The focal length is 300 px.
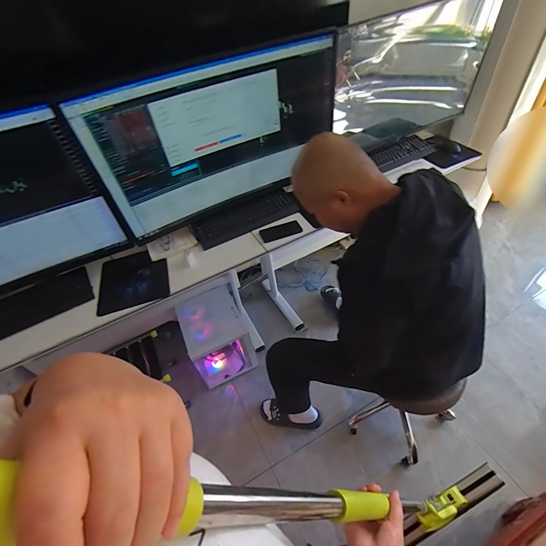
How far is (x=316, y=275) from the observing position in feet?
6.641

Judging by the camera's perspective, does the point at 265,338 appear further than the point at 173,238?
Yes

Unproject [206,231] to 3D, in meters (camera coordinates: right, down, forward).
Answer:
(-0.280, -0.172, 1.268)

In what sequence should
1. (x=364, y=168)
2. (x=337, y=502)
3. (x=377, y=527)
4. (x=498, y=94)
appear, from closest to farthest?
1. (x=337, y=502)
2. (x=377, y=527)
3. (x=364, y=168)
4. (x=498, y=94)

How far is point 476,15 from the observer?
4.047 ft

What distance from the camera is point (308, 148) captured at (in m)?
0.703

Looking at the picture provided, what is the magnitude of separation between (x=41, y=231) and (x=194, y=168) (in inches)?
22.43

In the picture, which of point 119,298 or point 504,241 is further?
point 504,241

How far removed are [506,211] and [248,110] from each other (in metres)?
2.187

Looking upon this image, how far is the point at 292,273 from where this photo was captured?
2038 mm

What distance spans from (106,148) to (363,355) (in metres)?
0.983

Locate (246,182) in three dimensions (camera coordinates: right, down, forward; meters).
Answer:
(-0.111, -0.383, 1.273)

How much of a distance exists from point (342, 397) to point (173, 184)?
1199 mm

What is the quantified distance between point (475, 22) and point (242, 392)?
1975mm

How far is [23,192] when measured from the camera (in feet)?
3.126

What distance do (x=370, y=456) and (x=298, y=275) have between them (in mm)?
1092

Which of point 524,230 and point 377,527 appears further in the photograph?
point 524,230

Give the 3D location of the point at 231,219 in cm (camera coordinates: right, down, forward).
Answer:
(-17.4, -22.2, 126.5)

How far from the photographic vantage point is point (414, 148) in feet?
4.941

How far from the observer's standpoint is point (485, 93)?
1501 millimetres

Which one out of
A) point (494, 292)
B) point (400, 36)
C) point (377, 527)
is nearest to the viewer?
point (377, 527)

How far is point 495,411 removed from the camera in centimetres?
134.2

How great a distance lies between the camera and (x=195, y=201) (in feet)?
3.989
